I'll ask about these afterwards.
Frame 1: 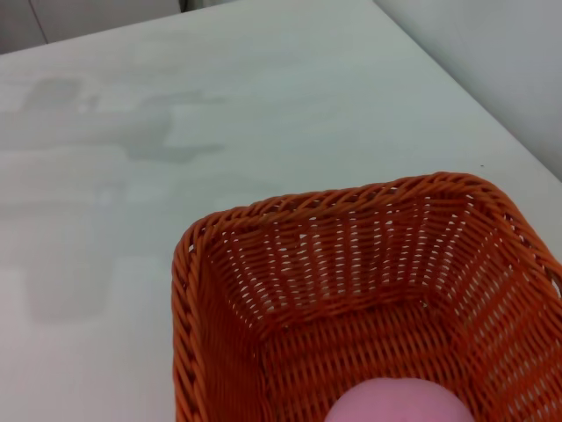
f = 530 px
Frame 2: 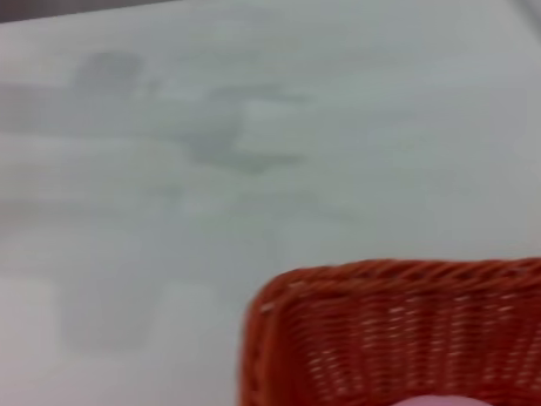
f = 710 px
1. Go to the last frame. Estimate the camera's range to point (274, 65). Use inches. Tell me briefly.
The camera sees point (274, 65) at a depth of 28.2 inches.
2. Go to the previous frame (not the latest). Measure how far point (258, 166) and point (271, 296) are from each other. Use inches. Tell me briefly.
The 3D distance between point (258, 166) and point (271, 296) comes to 7.5 inches.
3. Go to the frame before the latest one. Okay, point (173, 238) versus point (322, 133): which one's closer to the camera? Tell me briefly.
Point (173, 238) and point (322, 133) differ in depth, and the closer of them is point (173, 238).
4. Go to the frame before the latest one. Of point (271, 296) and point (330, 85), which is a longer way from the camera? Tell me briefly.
Between point (271, 296) and point (330, 85), the one lying at greater depth is point (330, 85).
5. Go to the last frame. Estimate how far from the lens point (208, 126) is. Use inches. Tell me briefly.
The camera sees point (208, 126) at a depth of 25.9 inches.
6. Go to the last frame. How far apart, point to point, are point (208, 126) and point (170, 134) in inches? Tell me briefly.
Taking depth into account, point (208, 126) and point (170, 134) are 1.4 inches apart.
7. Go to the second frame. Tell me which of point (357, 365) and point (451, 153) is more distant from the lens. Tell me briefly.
Given point (357, 365) and point (451, 153), the farther one from the lens is point (451, 153).
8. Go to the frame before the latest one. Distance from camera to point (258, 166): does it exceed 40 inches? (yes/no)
no
